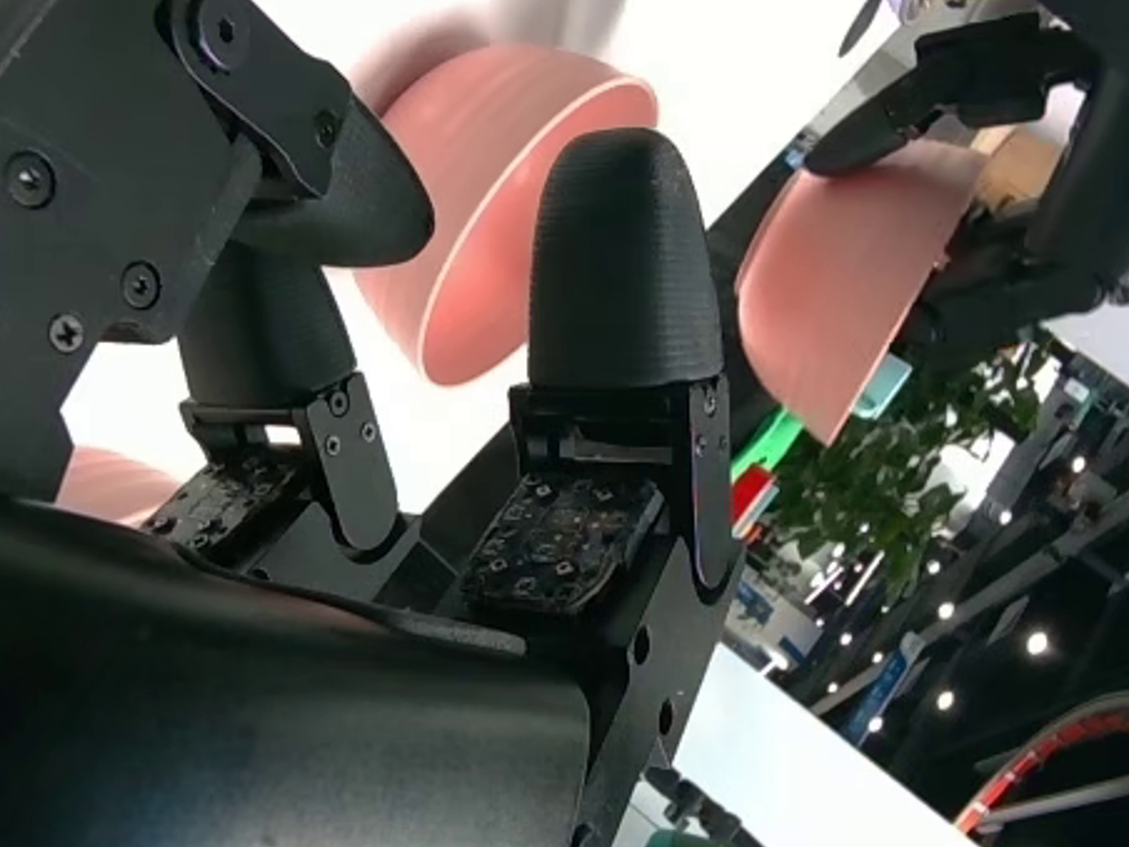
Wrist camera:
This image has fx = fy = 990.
Q: The length of the held bowl is what? Answer in mm. Format: JSON
A: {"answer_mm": 107}
